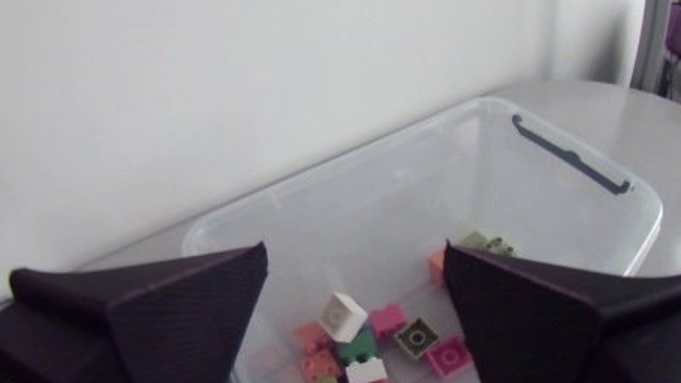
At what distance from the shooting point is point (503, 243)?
31.4 cm

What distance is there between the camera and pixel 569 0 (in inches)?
24.35

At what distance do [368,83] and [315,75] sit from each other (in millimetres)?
95

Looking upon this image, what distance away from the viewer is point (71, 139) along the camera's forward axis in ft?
1.115

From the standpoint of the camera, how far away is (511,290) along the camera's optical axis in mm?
66

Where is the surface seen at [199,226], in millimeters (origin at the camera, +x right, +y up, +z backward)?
(-92, -24, -207)

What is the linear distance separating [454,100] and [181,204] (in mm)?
526

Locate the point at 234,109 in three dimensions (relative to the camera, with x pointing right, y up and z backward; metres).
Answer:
(-0.146, 0.109, -0.437)

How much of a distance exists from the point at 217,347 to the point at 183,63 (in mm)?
389

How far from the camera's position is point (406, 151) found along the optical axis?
10.03 inches

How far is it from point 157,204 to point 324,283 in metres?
0.317

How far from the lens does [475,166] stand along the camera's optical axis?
0.304m

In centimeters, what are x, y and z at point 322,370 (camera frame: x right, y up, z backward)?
(-1.7, -15.6, -26.7)

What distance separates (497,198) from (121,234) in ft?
1.704

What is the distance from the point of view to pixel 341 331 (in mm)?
271

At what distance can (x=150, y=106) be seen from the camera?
0.377 metres

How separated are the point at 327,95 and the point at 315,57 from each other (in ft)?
0.208

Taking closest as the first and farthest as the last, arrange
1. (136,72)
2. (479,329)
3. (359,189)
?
1. (479,329)
2. (359,189)
3. (136,72)

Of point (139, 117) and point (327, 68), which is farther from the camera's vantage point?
point (327, 68)

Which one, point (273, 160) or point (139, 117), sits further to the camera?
point (273, 160)

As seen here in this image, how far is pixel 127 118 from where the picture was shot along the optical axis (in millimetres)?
369

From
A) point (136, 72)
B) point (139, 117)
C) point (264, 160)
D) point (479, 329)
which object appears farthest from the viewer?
point (264, 160)

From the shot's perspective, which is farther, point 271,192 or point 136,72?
point 136,72
